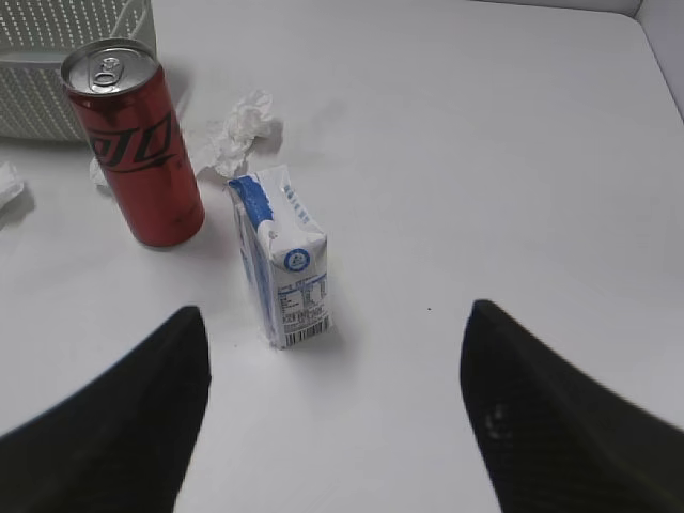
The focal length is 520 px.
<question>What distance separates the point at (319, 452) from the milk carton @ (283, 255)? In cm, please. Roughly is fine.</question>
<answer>12</answer>
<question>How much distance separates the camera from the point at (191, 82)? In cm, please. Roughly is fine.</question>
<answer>53</answer>
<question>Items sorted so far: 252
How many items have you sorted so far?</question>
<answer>I have sorted 252 items so far.</answer>
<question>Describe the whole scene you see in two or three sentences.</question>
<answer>A red drink can and a small white and blue carton stand on a pale surface, with crumpled white tissue behind them. Part of a light-coloured basket shows in the upper left corner. Two dark gripper fingers reach in from the bottom of the view.</answer>
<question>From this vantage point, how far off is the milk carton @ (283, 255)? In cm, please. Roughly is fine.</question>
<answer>27</answer>
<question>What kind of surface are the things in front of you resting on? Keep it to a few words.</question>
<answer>A plain white tabletop.</answer>
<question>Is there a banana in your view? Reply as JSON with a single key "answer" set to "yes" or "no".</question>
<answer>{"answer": "no"}</answer>
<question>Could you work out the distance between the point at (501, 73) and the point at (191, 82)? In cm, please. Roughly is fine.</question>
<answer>32</answer>
